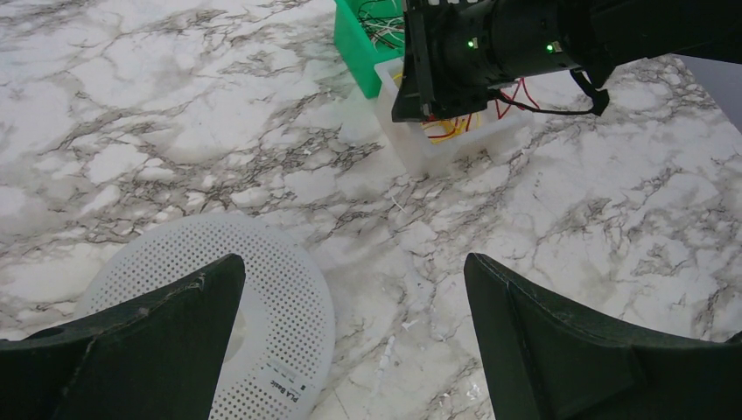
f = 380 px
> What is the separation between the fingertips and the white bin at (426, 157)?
28.6 cm, roughly.
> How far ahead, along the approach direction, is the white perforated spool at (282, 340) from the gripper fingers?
3.7 cm ahead.
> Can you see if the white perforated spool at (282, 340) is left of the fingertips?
yes
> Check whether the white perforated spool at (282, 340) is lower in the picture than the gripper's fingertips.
Yes.
